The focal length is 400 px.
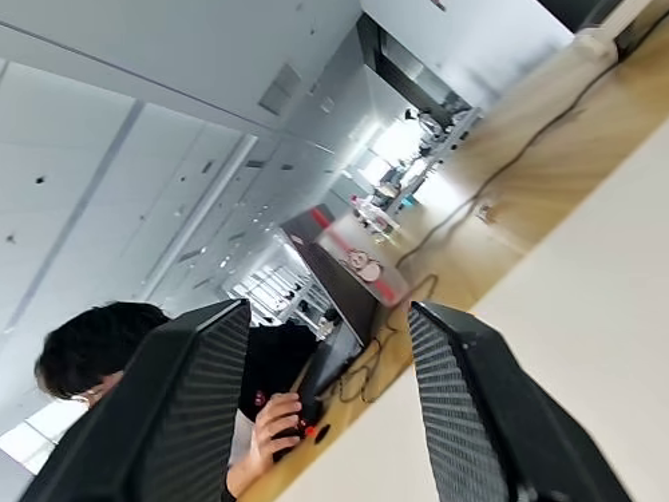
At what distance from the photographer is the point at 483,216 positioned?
0.64 m

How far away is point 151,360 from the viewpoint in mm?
66

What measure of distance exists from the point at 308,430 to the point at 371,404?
0.626 ft

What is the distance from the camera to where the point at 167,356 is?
2.65 inches

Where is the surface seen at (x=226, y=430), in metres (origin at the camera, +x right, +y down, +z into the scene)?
(-0.023, 0.038, 0.082)

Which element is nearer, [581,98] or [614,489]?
[614,489]

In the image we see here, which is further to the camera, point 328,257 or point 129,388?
point 328,257

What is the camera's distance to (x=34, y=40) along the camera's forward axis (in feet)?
5.23

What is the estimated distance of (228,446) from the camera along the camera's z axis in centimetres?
8.3

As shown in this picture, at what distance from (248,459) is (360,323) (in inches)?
12.72

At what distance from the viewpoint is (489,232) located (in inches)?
21.94

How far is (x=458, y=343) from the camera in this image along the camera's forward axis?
0.229ft

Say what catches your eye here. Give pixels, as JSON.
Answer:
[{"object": "white panelled ceiling", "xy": [71, 121]}]

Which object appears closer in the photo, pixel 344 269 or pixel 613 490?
pixel 613 490

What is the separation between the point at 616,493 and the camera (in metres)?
0.05

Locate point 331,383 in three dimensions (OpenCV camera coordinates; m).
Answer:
(-0.006, 0.232, 0.687)

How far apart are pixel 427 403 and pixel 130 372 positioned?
59 mm
